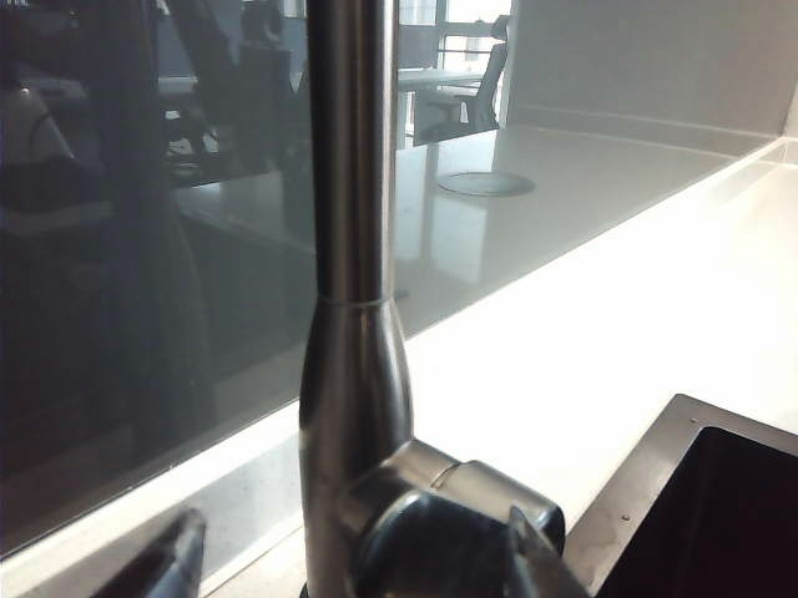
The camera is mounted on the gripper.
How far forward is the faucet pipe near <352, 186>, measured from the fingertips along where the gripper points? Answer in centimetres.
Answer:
8.8 cm
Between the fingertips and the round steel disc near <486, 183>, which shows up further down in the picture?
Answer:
the fingertips
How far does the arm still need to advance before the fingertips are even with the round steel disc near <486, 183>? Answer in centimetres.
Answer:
29.6 cm
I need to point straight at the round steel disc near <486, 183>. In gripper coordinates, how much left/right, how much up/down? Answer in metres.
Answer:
right: 0.057 m / down: 0.033 m
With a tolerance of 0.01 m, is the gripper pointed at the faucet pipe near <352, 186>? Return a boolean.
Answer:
false
